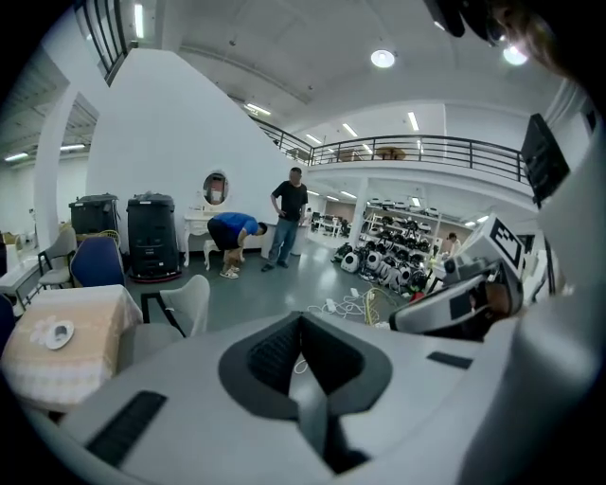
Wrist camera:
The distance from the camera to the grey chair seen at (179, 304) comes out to 1.8 ft.
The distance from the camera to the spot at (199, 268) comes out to 6.2 ft.
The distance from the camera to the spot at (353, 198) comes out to 20.2 ft.
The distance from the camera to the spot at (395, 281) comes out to 7.6 ft.
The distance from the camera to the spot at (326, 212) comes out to 23.7 ft.
